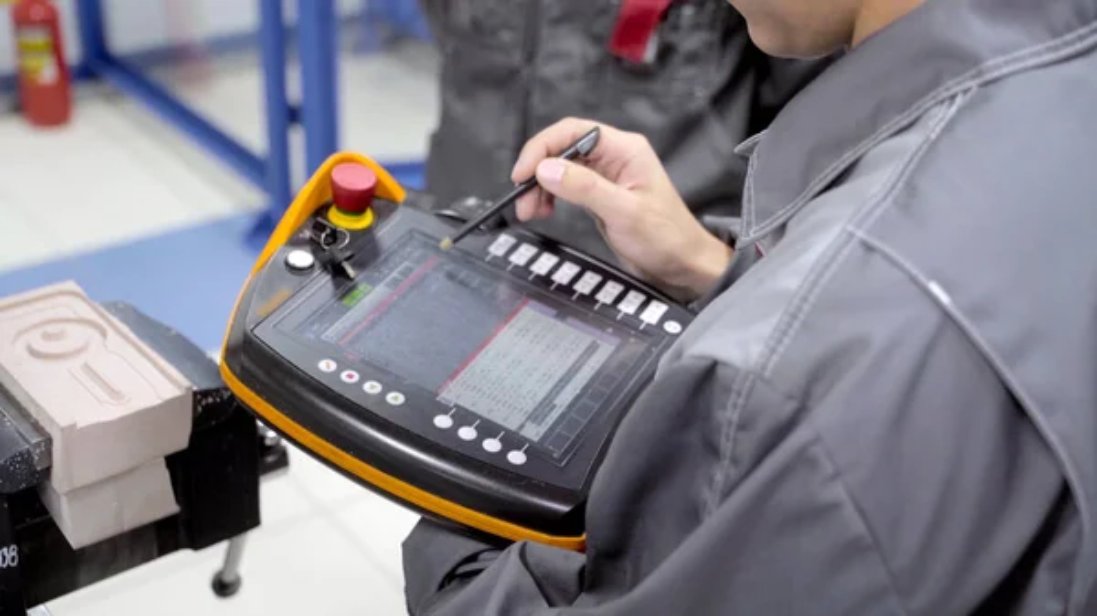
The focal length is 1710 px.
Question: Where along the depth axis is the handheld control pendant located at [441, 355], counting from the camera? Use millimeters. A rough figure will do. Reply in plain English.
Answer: It's roughly 1170 millimetres from the lens.

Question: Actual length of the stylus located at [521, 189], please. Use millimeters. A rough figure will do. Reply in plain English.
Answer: Maybe 154 millimetres.

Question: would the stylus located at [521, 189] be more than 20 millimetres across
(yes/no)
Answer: No

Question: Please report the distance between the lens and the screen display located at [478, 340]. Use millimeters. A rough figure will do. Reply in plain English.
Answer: Roughly 1190 millimetres from the viewpoint.

